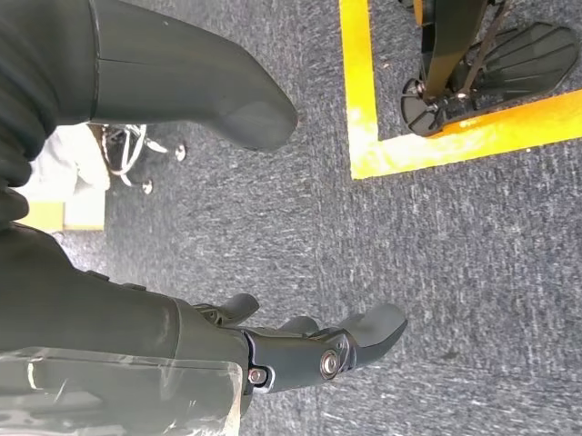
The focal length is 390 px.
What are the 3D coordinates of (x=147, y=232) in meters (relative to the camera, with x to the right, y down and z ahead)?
(-0.505, 0.054, 1.392)

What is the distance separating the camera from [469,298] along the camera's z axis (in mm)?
641

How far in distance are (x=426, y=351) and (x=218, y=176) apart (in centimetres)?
71.5

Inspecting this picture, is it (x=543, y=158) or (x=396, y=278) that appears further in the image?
(x=396, y=278)

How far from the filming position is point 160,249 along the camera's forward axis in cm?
133.1

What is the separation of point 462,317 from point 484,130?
1.026 feet

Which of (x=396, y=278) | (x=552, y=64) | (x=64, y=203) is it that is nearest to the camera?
(x=552, y=64)

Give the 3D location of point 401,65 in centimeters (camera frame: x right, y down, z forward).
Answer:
(21.0, -28.8, 73.9)

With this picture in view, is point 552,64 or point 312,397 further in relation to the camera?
point 312,397

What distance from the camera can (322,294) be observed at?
0.855 metres

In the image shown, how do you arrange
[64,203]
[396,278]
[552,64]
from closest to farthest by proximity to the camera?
[552,64]
[396,278]
[64,203]

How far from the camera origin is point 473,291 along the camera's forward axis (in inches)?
25.12

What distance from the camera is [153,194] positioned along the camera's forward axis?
1.369 meters

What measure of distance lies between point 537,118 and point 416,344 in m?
0.425

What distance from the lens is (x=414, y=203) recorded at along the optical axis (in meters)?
0.714

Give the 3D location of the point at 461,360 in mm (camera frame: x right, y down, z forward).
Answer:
(287, 240, 646)

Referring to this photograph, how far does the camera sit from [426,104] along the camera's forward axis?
2.158 ft

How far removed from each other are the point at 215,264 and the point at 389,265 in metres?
0.551

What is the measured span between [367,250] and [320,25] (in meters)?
0.512

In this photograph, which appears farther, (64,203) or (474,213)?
(64,203)

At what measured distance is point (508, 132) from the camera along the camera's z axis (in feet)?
1.992

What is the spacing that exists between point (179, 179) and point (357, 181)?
67.2 centimetres

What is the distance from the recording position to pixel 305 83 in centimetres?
90.4
